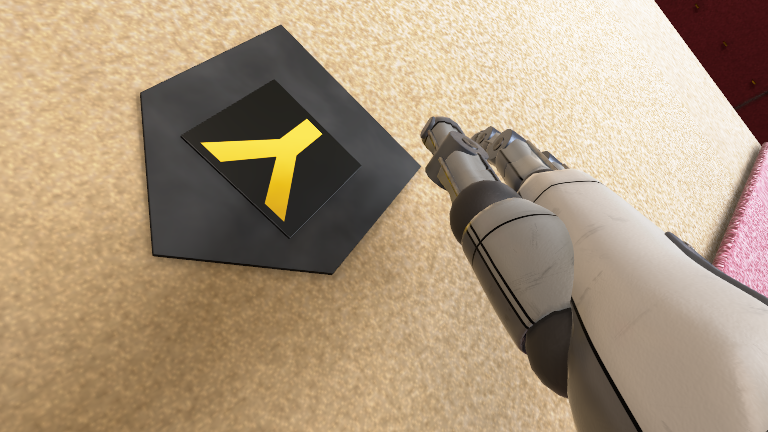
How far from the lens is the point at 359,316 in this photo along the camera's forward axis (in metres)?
0.22

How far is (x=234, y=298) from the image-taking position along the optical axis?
0.639 feet

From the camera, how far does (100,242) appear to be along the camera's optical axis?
0.578 ft

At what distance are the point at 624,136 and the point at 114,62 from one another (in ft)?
1.64

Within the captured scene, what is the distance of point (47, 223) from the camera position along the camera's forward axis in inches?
6.67

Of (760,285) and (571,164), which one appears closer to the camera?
(571,164)

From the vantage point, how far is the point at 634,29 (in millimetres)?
687

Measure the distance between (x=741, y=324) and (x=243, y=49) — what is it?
0.26 meters

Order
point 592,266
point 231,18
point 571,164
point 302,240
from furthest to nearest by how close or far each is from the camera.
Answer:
point 571,164
point 231,18
point 302,240
point 592,266

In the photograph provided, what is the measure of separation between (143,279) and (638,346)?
17.9cm

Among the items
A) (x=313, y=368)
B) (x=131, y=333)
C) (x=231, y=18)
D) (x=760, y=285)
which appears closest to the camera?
(x=131, y=333)

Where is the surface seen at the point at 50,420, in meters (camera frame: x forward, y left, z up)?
(0.147, 0.114, -0.070)

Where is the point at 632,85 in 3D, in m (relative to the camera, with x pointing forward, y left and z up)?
(0.577, -0.335, 0.176)

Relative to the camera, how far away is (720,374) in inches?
2.45

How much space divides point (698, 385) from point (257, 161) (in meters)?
0.20

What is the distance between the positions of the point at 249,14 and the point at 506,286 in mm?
249

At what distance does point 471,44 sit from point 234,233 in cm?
29.9

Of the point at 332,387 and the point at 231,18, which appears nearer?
the point at 332,387

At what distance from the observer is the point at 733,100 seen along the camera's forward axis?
169.1 cm

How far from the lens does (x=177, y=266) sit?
0.19 m

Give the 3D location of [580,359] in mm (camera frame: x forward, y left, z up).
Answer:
(79, -36, -27)

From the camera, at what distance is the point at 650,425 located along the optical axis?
0.07 m

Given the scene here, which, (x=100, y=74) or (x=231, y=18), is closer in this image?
(x=100, y=74)
